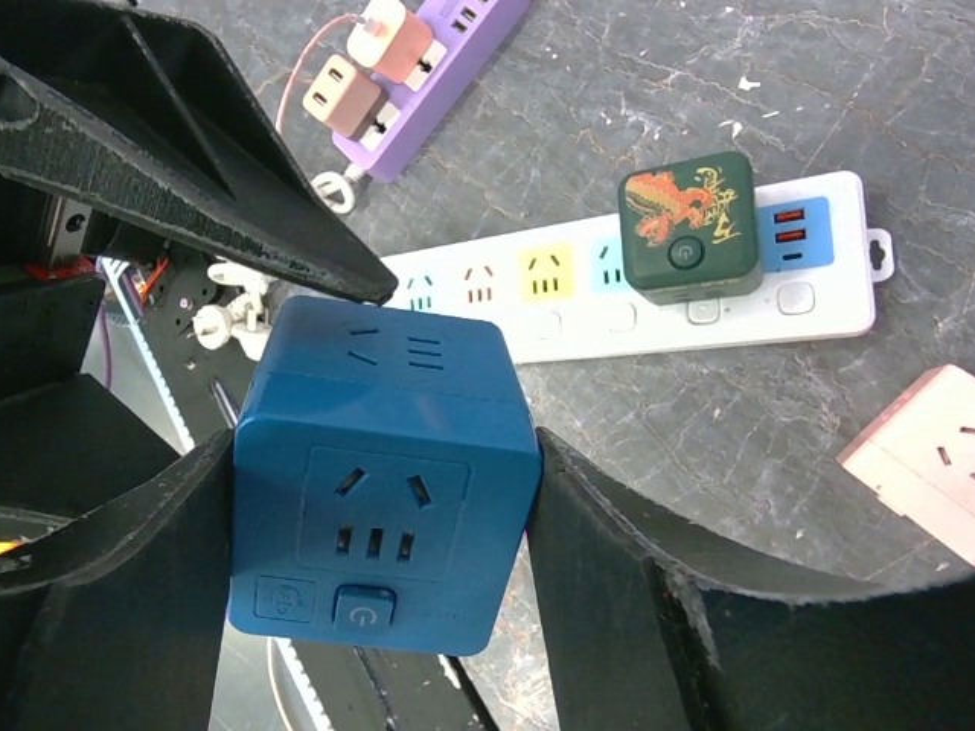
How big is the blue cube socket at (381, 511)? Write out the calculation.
Actual size ≈ 7.7 cm
Opposite edges: (366, 644), (404, 311)
Size in pixels = sqrt((404 - 366)^2 + (644 - 311)^2) = 335 px
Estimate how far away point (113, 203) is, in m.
0.121
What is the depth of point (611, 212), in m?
0.399
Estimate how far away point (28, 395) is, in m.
0.196
